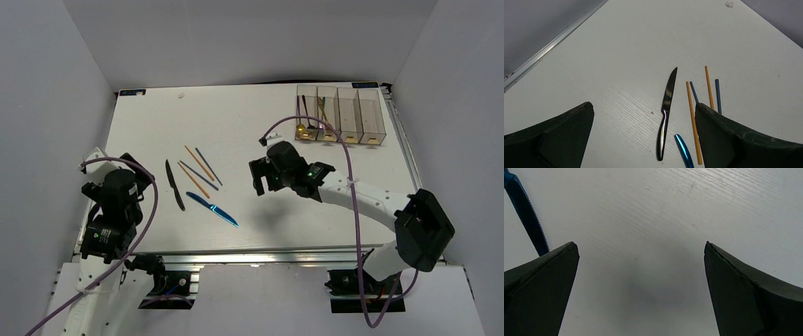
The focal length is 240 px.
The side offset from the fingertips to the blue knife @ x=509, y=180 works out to 158 millimeters to the left.
